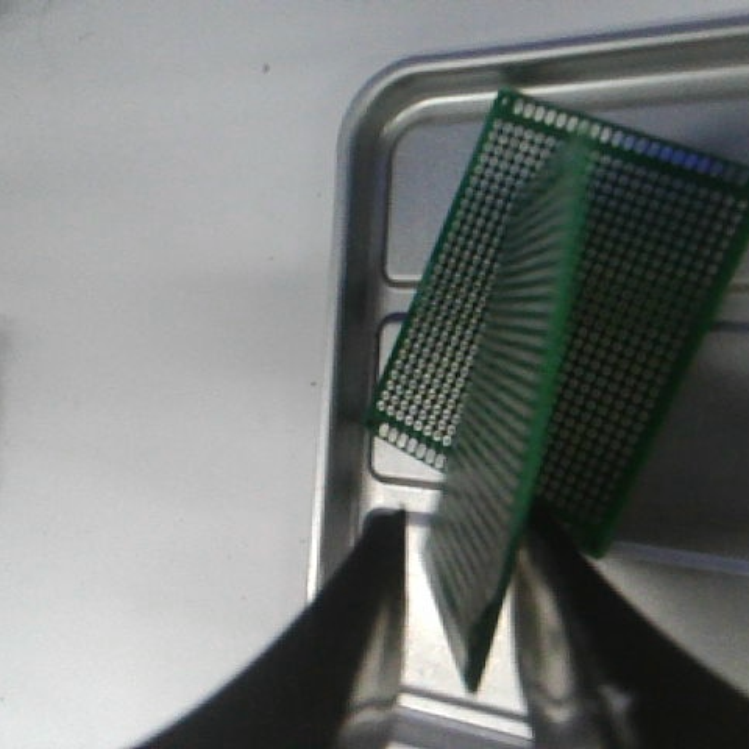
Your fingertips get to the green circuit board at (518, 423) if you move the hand 8 mm to the right, 24 mm up and 1 mm forward.
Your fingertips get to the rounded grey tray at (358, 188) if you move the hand 23 mm to the left, 45 mm up and 83 mm forward.
